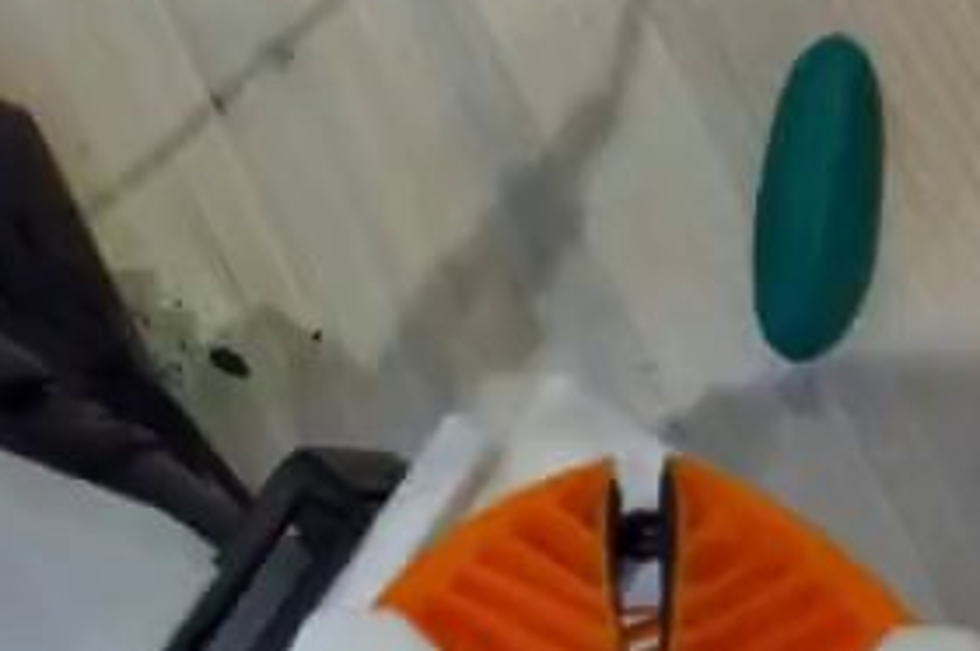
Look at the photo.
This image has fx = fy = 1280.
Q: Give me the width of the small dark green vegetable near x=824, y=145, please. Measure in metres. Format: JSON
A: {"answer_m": 0.033}
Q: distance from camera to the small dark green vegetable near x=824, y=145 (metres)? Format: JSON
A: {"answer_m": 0.349}
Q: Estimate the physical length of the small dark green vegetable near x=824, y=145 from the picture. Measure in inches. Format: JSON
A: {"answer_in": 3.6}
